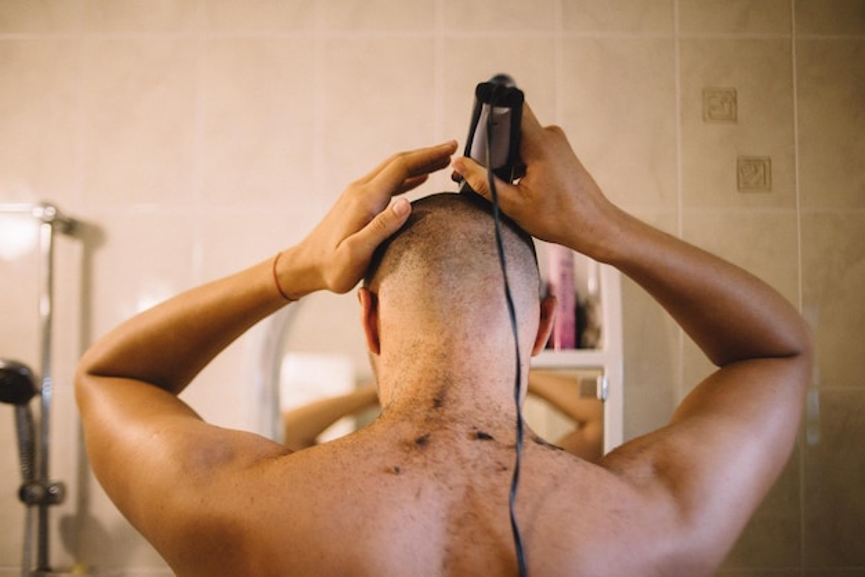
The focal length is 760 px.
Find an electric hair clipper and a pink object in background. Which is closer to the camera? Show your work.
Electric hair clipper: pixel (496, 129), depth ≈ 72.0 cm
Pink object in background: pixel (563, 296), depth ≈ 116.6 cm
Comparison: 72.0 < 116.6
Closer to the camera: electric hair clipper
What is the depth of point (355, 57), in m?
1.25
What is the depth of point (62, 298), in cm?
123.6
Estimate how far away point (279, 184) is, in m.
1.23
